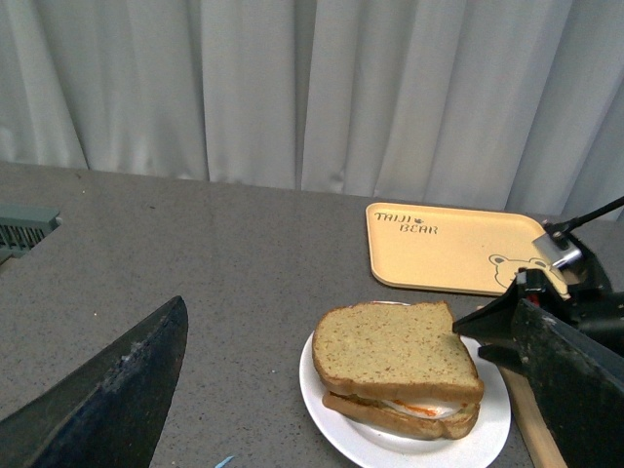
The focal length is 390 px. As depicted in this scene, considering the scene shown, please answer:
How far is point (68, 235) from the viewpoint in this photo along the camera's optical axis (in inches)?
23.53

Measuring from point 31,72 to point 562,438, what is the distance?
875 millimetres

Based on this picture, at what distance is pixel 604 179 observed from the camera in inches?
28.21

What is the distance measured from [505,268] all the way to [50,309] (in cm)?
62.3

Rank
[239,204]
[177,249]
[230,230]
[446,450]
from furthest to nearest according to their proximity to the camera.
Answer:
[239,204] → [230,230] → [177,249] → [446,450]

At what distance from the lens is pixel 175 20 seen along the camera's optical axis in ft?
2.033

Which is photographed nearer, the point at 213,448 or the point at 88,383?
the point at 88,383

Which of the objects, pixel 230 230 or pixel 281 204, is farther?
pixel 281 204

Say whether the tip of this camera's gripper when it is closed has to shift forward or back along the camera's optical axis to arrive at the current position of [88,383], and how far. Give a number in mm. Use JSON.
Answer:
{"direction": "back", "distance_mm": 34}

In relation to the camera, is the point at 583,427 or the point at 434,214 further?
the point at 434,214

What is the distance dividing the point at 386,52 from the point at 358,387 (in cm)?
52.1

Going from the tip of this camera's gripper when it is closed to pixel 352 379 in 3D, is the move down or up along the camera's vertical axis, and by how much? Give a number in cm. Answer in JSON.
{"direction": "down", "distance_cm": 9.6}

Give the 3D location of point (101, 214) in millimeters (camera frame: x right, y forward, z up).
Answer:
(-356, 657, 44)

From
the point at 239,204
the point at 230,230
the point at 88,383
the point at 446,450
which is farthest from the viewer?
the point at 239,204

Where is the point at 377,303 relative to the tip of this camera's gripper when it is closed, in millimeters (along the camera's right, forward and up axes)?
(60, 304, -45)

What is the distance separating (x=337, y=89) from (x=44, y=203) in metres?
0.545

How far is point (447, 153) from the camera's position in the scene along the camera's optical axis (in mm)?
698

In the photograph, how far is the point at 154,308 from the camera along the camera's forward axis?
47.5cm

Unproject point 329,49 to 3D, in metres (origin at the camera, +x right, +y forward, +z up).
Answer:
(0.028, 0.612, 0.301)

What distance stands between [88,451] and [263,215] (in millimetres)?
623

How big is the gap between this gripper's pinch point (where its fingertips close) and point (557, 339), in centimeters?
4.8

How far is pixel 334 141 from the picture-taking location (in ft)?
2.307

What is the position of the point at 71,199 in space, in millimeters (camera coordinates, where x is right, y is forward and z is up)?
(-430, 692, 73)

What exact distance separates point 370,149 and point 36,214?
0.582 m

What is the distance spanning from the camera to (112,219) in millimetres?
641

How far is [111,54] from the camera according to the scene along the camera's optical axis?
676 millimetres

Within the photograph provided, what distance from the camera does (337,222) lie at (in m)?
0.676
